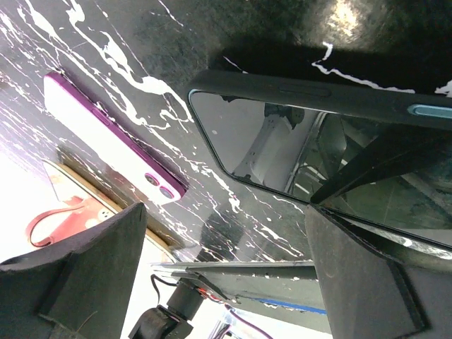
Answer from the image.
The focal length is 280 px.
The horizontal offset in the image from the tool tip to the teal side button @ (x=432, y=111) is 5.6 cm right.
